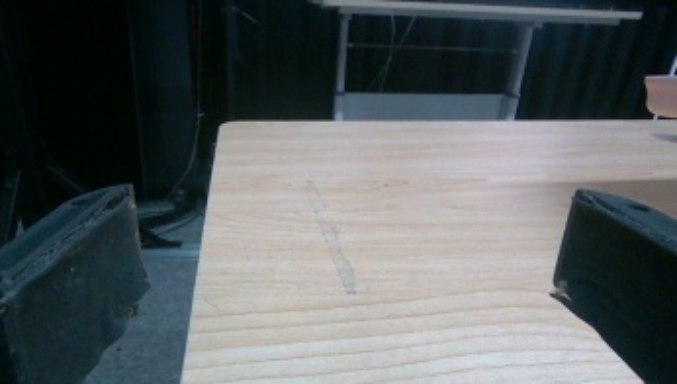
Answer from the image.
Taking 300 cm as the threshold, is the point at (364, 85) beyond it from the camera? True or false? False.
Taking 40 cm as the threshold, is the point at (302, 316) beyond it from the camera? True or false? False.
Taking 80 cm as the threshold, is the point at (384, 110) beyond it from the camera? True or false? True.
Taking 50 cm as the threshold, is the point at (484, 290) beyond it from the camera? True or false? False.
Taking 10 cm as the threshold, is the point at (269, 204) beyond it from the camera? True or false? True.
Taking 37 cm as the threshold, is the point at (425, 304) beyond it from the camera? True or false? False.
